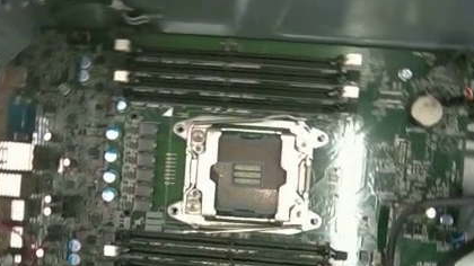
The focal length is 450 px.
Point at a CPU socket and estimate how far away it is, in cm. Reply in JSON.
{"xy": [248, 169], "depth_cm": 29.9}
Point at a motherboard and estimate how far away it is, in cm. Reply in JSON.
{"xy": [216, 184], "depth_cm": 29.9}
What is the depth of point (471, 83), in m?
0.29
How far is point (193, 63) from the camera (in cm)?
30.0
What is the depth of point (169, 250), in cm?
30.2
